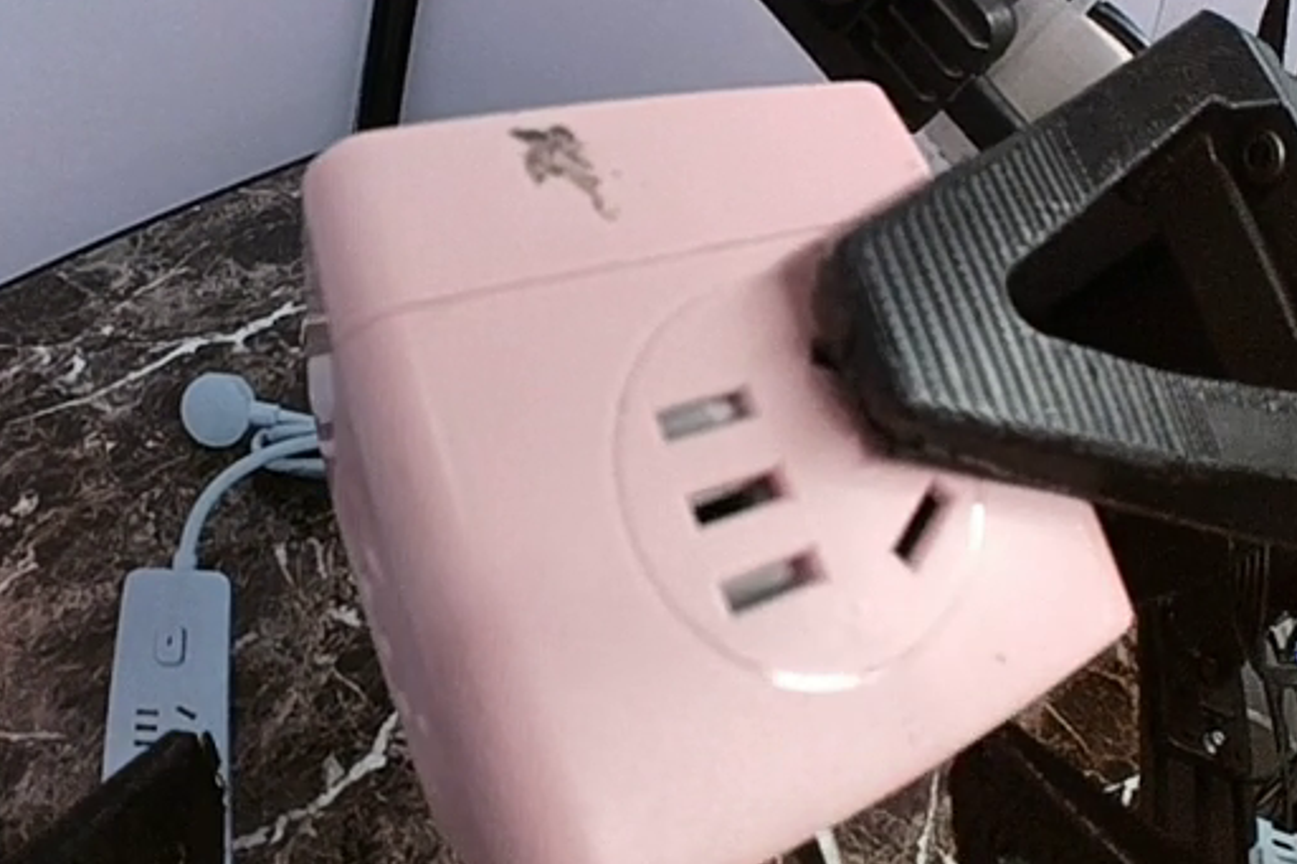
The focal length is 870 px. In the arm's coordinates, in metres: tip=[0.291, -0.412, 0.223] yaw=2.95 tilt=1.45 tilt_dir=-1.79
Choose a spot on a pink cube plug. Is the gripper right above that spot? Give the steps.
Pink cube plug: at (601, 480)
Going straight down, the gripper lands at: (600, 791)
Gap right in the picture: about -0.013 m
Gap up in the picture: about -0.008 m (measured in the arm's xy plane; from this camera angle, the point appears above the landing spot)
Picture right, in the arm's axes = (cos(yaw), sin(yaw)) = (cos(2.95), sin(2.95)) = (-0.982, 0.190)
Picture up, in the arm's axes = (-sin(yaw), cos(yaw)) = (-0.190, -0.982)
Move = gap right * picture right + gap up * picture up = -0.013 * (-0.982, 0.190) + (-0.008) * (-0.190, -0.982) = (0.014, 0.005) m
New position = tip + move = (0.291, -0.412) + (0.014, 0.005) = (0.305, -0.407) m
Length of the move = sqrt(0.014^2 + 0.005^2) = 0.015 m
Lined up (within 0.02 m)? 0.015 < 0.02, so yes
